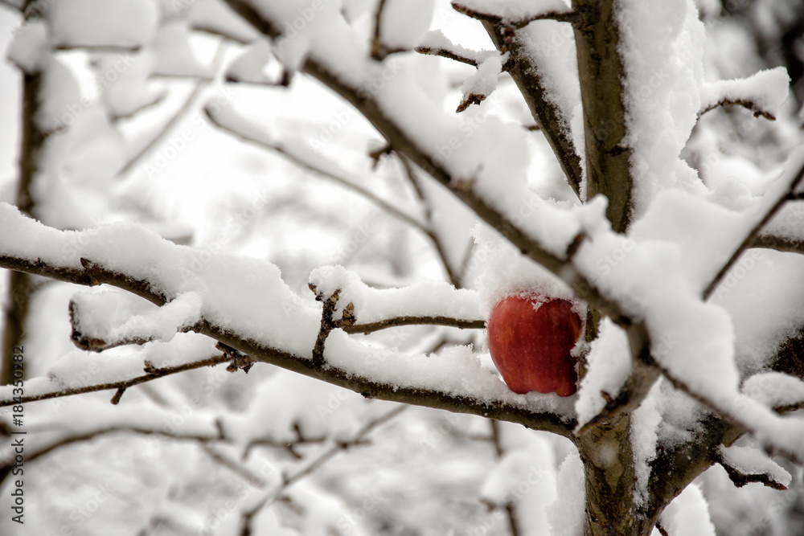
the red apple distance from viewpoint: 40.8 cm
width across the red apple: 7.0 cm
